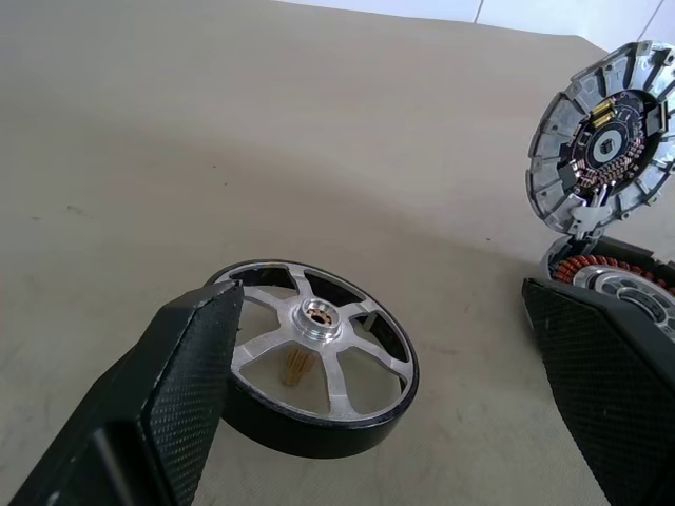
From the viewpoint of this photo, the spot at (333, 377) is 13 centimeters away.
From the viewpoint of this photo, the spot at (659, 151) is 20 centimeters away.
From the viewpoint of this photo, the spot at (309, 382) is 16 centimeters away.
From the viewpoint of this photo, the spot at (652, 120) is 19 centimeters away.
